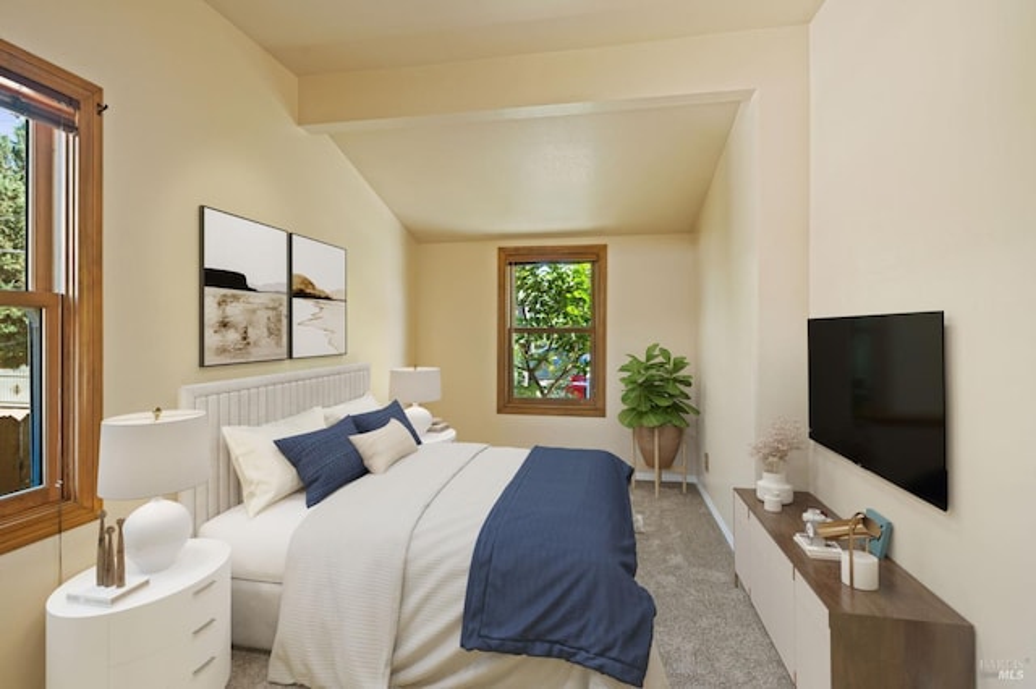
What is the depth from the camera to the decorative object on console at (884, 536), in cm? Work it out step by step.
Edge pixels: (876, 510), (879, 559)
True span across the line of sight ≈ 19.0 cm
Apparent span = sqrt((879 - 876)^2 + (559 - 510)^2) = 49 px
Focal length ≈ 490 px
Depth = focal length * true span / apparent span = 490 * 19.0 / 49 = 190.0 cm
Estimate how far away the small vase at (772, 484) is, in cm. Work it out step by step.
Edge pixels: (755, 488), (793, 488)
True span across the line of sight ≈ 19.3 cm
Apparent span = 793 - 755 = 38 px
Depth = focal length * true span / apparent span = 490 * 19.3 / 38 = 248.9 cm
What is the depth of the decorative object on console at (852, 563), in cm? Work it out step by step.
Edge pixels: (859, 512), (860, 590)
True span across the line of sight ≈ 28.8 cm
Apparent span = sqrt((860 - 859)^2 + (590 - 512)^2) = 78 px
Depth = focal length * true span / apparent span = 490 * 28.8 / 78 = 180.9 cm
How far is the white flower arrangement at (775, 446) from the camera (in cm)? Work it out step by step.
Edge pixels: (796, 421), (761, 470)
True span across the line of sight ≈ 30.8 cm
Apparent span = sqrt((796 - 761)^2 + (470 - 421)^2) = 60 px
Depth = focal length * true span / apparent span = 490 * 30.8 / 60 = 251.5 cm
